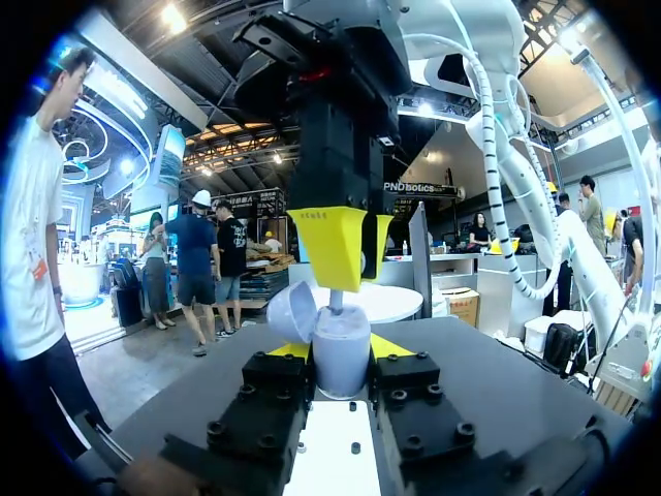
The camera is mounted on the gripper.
Q1. What depth would a depth sensor at the camera report for the spot at x=184, y=146? Round it.
A1. 2.8 meters.

Q2. For the log: distance between the spot at x=184, y=146 and the spot at x=190, y=101? Round it.
A2. 0.9 meters.

Q3. Find the distance between the spot at x=276, y=194 and the camera. Round it.
A3. 5.8 meters.

Q4. Give me the range from the camera to the spot at x=190, y=101. Round it.
A4. 2.5 meters.

Q5. Is the spot at x=210, y=184 nearer the camera than the spot at x=332, y=224, or is it the reverse?
A5. The spot at x=332, y=224.

Q6. The spot at x=347, y=173 from the spot at x=276, y=194, distance? Round it.
A6. 6.2 meters.

